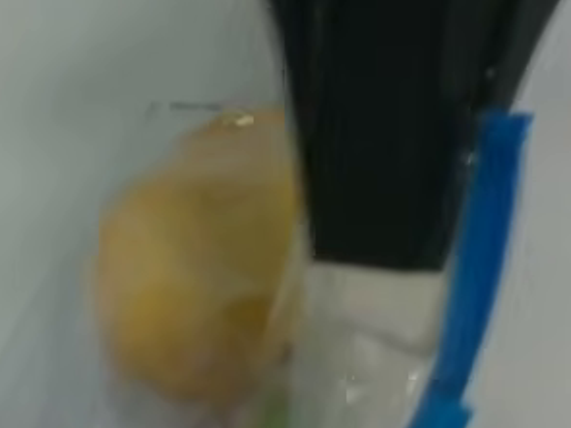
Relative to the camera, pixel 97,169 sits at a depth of 48 centimeters.
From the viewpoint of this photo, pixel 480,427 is 32 centimeters away.
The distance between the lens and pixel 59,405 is 43 centimeters.
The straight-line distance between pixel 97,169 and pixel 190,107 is 5 centimeters.
